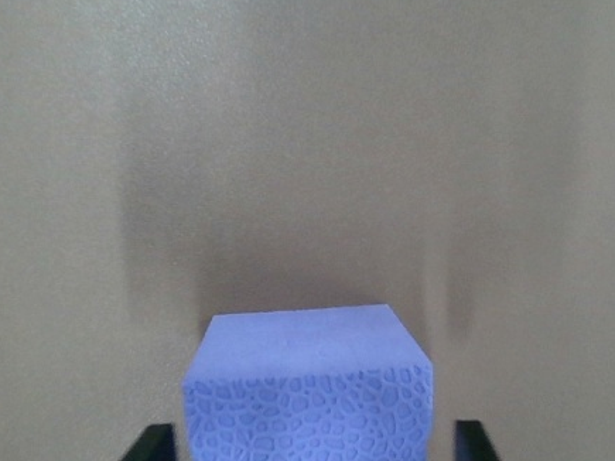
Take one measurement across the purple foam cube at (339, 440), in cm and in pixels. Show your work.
Real size ≈ 5.5 cm
Endpoints: (189, 444), (425, 439)
Apparent size = √((425 − 189)² + (444 − 439)²) = 236 px
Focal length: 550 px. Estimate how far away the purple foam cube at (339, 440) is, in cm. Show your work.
Depth = focal length × real size / apparent size = 550 × 5.5 / 236 = 12.8 cm
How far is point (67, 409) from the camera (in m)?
0.179
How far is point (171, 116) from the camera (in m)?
0.174
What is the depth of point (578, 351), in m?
0.202
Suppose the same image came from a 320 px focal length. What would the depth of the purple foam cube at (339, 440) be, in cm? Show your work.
Depth = focal length × real size / apparent size = 320 × 5.5 / 236 = 7.5 cm
